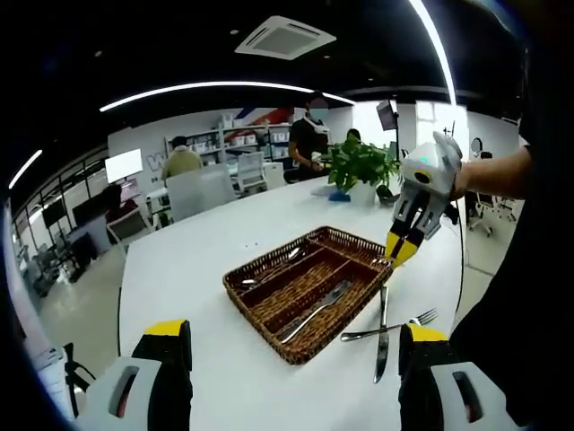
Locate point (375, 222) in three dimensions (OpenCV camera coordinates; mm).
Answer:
(307, -44, 708)

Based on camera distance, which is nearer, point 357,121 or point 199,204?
point 199,204

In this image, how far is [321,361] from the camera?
25.9 cm

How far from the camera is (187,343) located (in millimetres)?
86

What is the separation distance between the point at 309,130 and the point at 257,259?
146.5 centimetres

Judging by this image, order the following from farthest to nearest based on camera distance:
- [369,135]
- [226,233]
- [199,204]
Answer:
[369,135], [199,204], [226,233]

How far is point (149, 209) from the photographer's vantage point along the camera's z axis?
2128 mm

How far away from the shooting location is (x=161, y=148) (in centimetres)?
389.5

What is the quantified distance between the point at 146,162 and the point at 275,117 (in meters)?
4.277

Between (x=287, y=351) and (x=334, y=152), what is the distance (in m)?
0.832

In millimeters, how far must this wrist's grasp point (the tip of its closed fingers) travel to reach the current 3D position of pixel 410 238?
204

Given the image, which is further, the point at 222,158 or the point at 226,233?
the point at 222,158

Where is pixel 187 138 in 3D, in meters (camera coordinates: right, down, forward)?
(-3.110, -2.676, 4.213)

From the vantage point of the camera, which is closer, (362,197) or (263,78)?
(362,197)

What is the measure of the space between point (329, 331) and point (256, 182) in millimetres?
2958

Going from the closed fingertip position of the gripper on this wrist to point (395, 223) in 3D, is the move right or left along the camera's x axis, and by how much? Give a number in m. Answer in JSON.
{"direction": "right", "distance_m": 0.151}

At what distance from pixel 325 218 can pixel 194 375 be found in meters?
0.701

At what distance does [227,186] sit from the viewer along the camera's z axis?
4.027 feet

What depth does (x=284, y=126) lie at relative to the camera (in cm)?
543.7

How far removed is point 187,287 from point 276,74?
187.85 inches

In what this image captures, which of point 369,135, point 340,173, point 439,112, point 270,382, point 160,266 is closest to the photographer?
point 270,382

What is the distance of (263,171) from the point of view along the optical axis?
2.959 meters

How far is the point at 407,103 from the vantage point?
3.823 metres

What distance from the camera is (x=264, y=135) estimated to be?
3.612 m

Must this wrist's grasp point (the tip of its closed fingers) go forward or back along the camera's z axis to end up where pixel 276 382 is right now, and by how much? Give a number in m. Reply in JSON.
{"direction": "forward", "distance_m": 0.103}

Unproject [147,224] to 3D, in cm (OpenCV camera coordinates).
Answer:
(-159.9, -9.0, 155.0)

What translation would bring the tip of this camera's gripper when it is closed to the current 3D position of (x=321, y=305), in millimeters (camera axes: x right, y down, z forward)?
(51, 98, 243)
